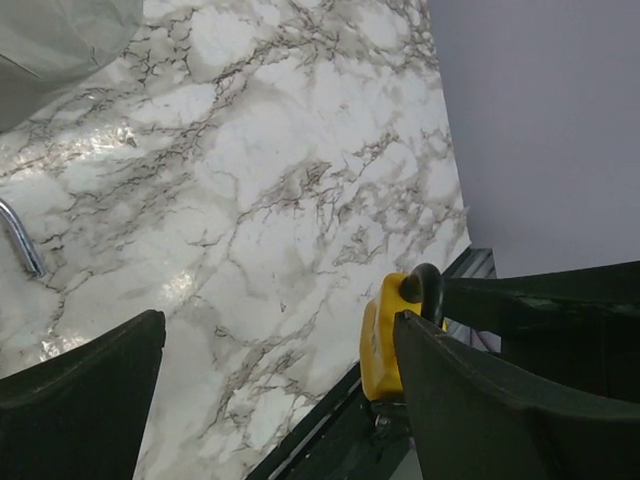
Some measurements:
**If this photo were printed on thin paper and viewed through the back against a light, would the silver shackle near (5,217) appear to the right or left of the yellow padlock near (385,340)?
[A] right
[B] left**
A

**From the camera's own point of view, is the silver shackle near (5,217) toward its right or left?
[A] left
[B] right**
A

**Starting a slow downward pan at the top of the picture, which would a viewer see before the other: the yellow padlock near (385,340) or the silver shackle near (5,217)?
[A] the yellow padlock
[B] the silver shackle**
B

